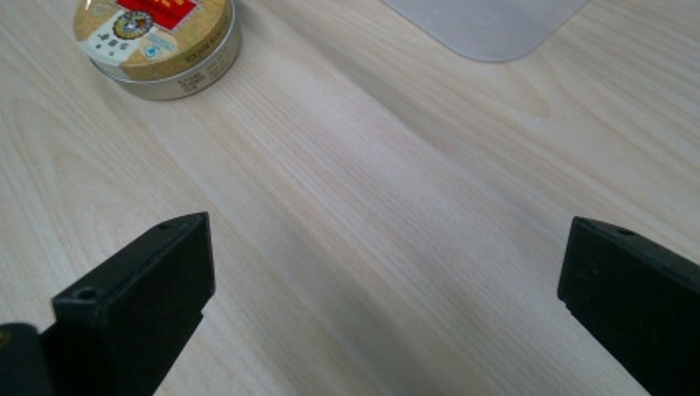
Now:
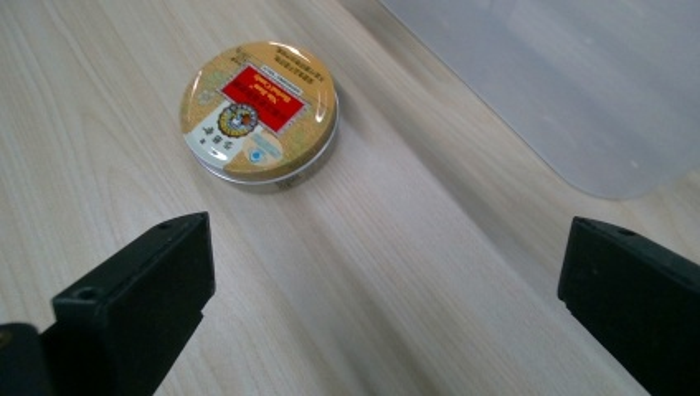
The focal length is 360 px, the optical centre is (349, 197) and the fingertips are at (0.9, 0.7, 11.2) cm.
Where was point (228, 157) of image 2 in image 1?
[124, 56]
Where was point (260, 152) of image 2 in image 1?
[155, 48]
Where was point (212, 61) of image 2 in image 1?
out of view
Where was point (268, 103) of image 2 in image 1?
[162, 7]
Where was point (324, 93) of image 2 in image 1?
out of view
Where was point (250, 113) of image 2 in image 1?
[144, 17]
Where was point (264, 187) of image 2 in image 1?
[170, 91]
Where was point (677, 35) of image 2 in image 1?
out of view
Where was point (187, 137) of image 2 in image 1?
[83, 45]
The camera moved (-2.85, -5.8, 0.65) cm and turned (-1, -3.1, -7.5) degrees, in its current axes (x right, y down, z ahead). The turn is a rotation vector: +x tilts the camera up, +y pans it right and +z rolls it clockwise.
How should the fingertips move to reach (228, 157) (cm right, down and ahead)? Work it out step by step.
In image 1: (124, 56)
Lens distortion: small
With the camera's turn undone = (124, 56) rotated by (1, 3.1, 7.5) degrees = (169, 27)
Disparity in y = 27 - 157 = -130 px
Pixels from centre = 27 - 197 = -170 px
Depth = (focal length * move down - pixels from centre * move ahead) / disparity = (360 * (-5.8) - (-170) * 0.65) / (-130) = (-2088 - (-110.5)) / (-130) = -1977.5 / (-130) = 15.2 cm
Right of the camera = (x - centre x) * depth / focal length = (228 - 349) * 15.2 / 360 = -5.1 cm
Down from the camera = (y - centre y) * depth / focal length = (157 - 197) * 15.2 / 360 = -1.7 cm
Offset = (right, down, depth) - fingertips = (-5.1, -1.7, 15.2) - (0.9, 0.7, 11.2) = (-6.0, -2.4, 4.0) cm
Between the fingers? no
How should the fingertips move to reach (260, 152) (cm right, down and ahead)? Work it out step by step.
In image 1: (155, 48)
Lens distortion: small
With the camera's turn undone = (155, 48) rotated by (1, 3.1, 7.5) degrees = (199, 22)
Disparity in y = 22 - 152 = -130 px
Pixels from centre = 22 - 197 = -175 px
Depth = (focal length * move down - pixels from centre * move ahead) / disparity = (360 * (-5.8) - (-175) * 0.65) / (-130) = (-2088 - (-113.75)) / (-130) = -1974.25 / (-130) = 15.2 cm
Right of the camera = (x - centre x) * depth / focal length = (260 - 349) * 15.2 / 360 = -3.8 cm
Down from the camera = (y - centre y) * depth / focal length = (152 - 197) * 15.2 / 360 = -1.9 cm
Offset = (right, down, depth) - fingertips = (-3.8, -1.9, 15.2) - (0.9, 0.7, 11.2) = (-4.7, -2.6, 4.0) cm
Between the fingers? no
